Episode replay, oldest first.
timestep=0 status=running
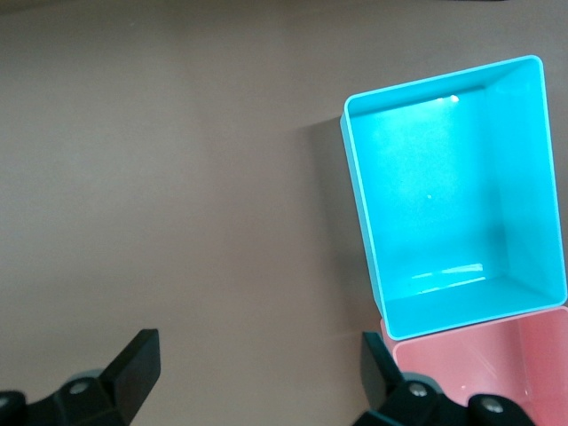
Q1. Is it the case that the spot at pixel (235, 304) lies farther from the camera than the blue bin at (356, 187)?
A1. Yes

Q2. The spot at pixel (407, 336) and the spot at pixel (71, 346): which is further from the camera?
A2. The spot at pixel (71, 346)

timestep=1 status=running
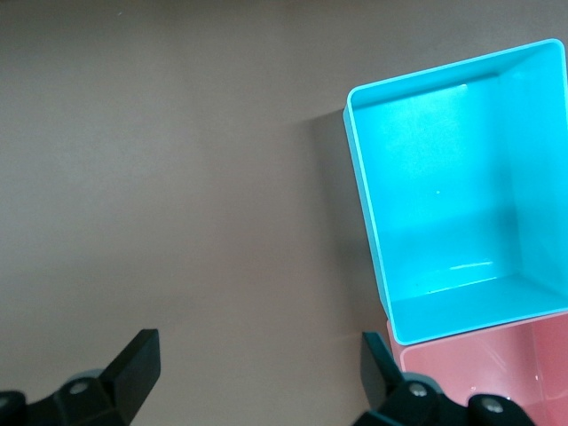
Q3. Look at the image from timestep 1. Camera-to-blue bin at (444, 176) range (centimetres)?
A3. 49.6 cm

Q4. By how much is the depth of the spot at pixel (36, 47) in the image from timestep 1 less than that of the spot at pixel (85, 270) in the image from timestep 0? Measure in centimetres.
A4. 7.2 cm

